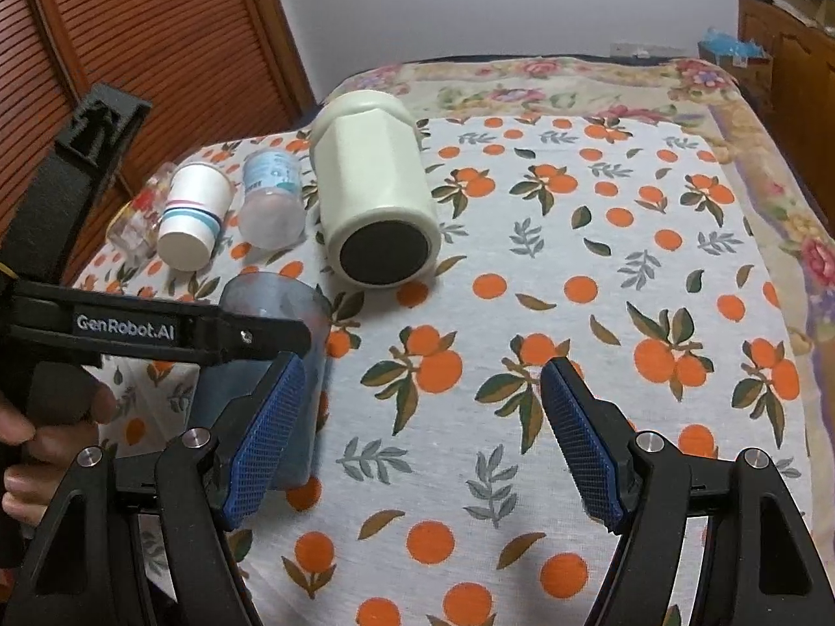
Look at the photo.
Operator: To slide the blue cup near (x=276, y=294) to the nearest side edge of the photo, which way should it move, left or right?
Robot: Left
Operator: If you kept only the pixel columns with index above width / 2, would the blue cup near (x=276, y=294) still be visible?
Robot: No
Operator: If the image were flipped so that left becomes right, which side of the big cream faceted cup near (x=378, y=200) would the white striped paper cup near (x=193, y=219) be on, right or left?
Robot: Right
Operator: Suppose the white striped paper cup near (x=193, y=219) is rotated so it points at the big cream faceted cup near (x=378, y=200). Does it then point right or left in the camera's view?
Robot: Right
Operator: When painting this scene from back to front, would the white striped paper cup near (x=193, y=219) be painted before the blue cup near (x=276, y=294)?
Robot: Yes
